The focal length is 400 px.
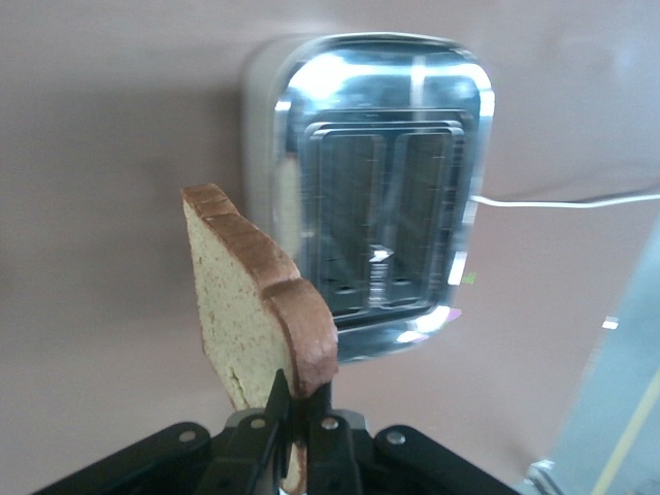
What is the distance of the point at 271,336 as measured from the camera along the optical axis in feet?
0.472

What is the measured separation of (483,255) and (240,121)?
38.7cm

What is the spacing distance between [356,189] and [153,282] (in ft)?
0.931

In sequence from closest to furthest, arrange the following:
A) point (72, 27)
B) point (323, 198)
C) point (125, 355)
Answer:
1. point (323, 198)
2. point (72, 27)
3. point (125, 355)

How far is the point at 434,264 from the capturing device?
13.03 inches

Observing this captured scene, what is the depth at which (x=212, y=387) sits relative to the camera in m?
0.535

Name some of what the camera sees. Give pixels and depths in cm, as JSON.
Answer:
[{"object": "bread", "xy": [254, 308], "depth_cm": 15.4}]

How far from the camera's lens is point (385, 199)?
28.2 centimetres

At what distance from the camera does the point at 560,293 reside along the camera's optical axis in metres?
0.675

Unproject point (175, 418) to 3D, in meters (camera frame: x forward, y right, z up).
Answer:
(0.540, -0.214, -0.230)

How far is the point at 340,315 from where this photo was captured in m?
0.317

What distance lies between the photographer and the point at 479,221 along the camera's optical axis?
0.552m

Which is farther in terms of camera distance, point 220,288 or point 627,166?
point 627,166

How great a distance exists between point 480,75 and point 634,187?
0.514 m

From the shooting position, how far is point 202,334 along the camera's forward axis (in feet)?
0.813

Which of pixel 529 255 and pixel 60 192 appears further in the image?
pixel 529 255

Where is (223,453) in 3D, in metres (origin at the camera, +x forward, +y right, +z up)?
(0.106, -0.029, -0.055)

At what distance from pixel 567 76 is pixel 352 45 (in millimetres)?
395
